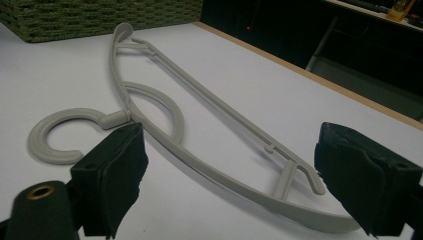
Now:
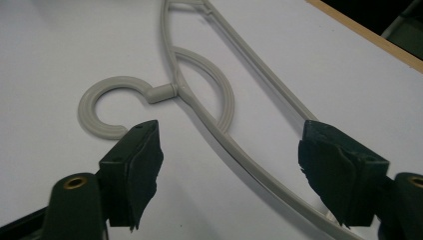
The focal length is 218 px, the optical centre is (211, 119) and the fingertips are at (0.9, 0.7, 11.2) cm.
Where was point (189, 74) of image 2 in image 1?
[140, 102]
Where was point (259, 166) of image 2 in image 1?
[213, 168]
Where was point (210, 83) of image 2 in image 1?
[160, 109]
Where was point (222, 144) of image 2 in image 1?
[176, 155]
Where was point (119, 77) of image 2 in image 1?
[71, 109]
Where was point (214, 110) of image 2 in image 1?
[167, 129]
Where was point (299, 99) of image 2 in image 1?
[242, 115]
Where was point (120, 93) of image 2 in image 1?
[72, 124]
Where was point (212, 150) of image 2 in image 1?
[168, 161]
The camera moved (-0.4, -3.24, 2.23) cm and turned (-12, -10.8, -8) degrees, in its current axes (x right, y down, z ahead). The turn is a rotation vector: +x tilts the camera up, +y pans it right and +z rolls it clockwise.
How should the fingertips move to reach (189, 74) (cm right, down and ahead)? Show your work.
In image 1: (140, 102)
Lens distortion: small
Without the rotation = (140, 102) rotated by (12, 10.8, 8) degrees = (188, 49)
Parallax in y = 49 − 74 = -25 px
Pixels from centre = 49 − 119 = -70 px
Depth = (focal length × move down − pixels from centre × move ahead) ÷ parallax = (218 × (-3.24) − (-70) × 2.23) ÷ (-25) = (-706.32 − (-156.1)) ÷ (-25) = -550.22 ÷ (-25) = 22.0 cm
Right of the camera = (x − centre x) × depth ÷ focal length = (189 − 211) × 22.0 ÷ 218 = -2.2 cm
Down from the camera = (y − centre y) × depth ÷ focal length = (74 − 119) × 22.0 ÷ 218 = -4.5 cm
Offset = (right, down, depth) − fingertips = (-2.2, -4.5, 22.0) − (0.9, 0.7, 11.2) = (-3.1, -5.2, 10.8) cm
Between the fingers? no
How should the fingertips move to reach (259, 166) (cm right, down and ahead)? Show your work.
In image 1: (213, 168)
Lens distortion: small
Without the rotation = (213, 168) rotated by (12, 10.8, 8) degrees = (250, 125)
Parallax in y = 125 − 166 = -41 px
Pixels from centre = 125 − 119 = 6 px
Depth = (focal length × move down − pixels from centre × move ahead) ÷ parallax = (218 × (-3.24) − 6 × 2.23) ÷ (-41) = (-706.32 − 13.38) ÷ (-41) = -719.7 ÷ (-41) = 17.6 cm
Right of the camera = (x − centre x) × depth ÷ focal length = (259 − 211) × 17.6 ÷ 218 = 3.9 cm
Down from the camera = (y − centre y) × depth ÷ focal length = (166 − 119) × 17.6 ÷ 218 = 3.8 cm
Offset = (right, down, depth) − fingertips = (3.9, 3.8, 17.6) − (0.9, 0.7, 11.2) = (3.0, 3.1, 6.4) cm
Between the fingers? no
